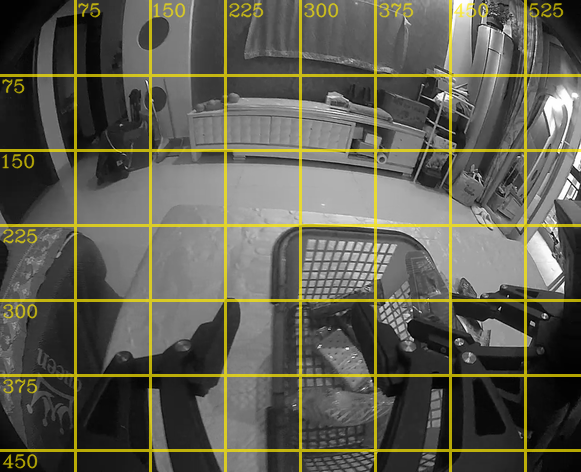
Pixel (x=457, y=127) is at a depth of 1169 mm.
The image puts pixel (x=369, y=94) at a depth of 1351 mm.
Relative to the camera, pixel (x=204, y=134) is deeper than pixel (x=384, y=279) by 1006 mm.
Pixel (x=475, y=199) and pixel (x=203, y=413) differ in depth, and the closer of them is pixel (x=203, y=413).
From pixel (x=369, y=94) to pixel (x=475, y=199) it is 1288 mm.
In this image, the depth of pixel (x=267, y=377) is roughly 227 mm.
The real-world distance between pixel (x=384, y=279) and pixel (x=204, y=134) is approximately 1459 mm.
